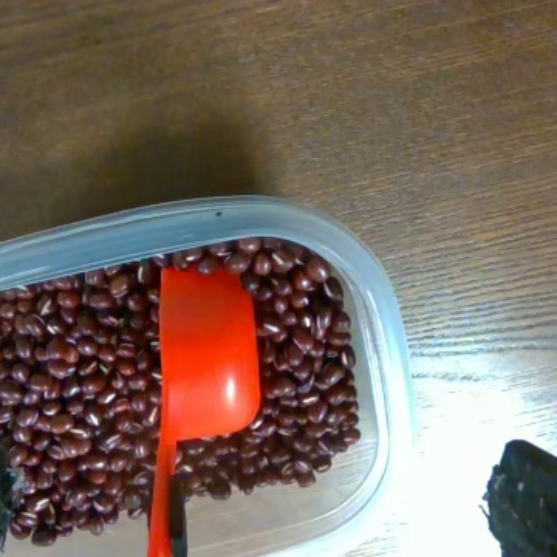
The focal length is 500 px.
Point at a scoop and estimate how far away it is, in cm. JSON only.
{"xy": [209, 361], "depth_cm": 14.5}
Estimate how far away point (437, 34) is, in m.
0.191
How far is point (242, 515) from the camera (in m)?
0.176
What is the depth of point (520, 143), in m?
0.201
